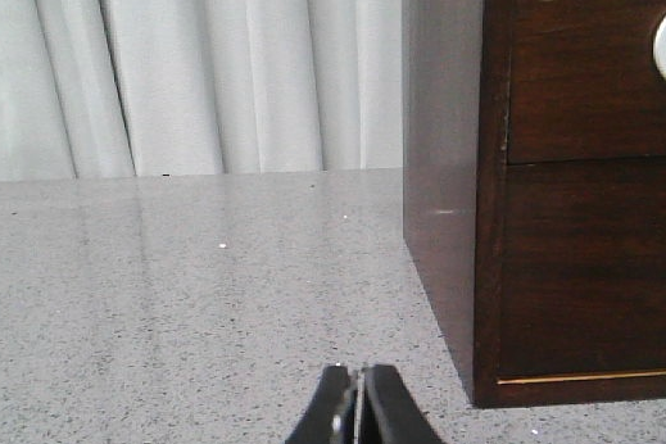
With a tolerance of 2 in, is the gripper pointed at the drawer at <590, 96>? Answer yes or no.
no
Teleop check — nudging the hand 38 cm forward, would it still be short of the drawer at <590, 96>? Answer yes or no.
no
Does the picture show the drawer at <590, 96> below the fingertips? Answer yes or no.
no
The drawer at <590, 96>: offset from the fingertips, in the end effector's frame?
right: 3.8 in, up: 1.3 in and forward: 6.3 in
